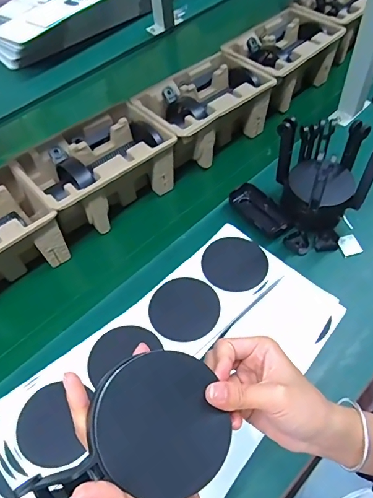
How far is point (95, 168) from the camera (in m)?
0.585
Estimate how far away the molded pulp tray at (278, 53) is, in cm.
79.1
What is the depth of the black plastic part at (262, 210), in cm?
63.5
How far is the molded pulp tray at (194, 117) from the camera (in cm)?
70.9
